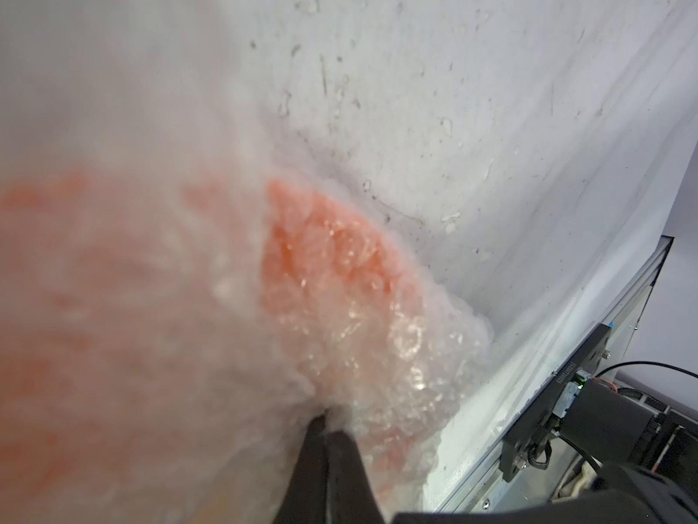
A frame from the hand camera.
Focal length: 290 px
How far is the surface at (297, 164) from me, looking through this camera? Use centimetres. Tell me briefly.
Approximately 7.0 centimetres.
Depth to the surface at (522, 324), please. Use centimetres. Tell me briefly.
Approximately 19.4 centimetres.
depth of the surface at (529, 408)
Use centimetres. Tell me briefly.
I'd say 27.9 centimetres.
Find the distance between the surface at (275, 50) and the camera. Use centimetres. Tell me briefly.
6.0 centimetres or so.
Are the camera and the surface at (382, 68) separated by more than 18 centimetres? Answer yes or no.
No
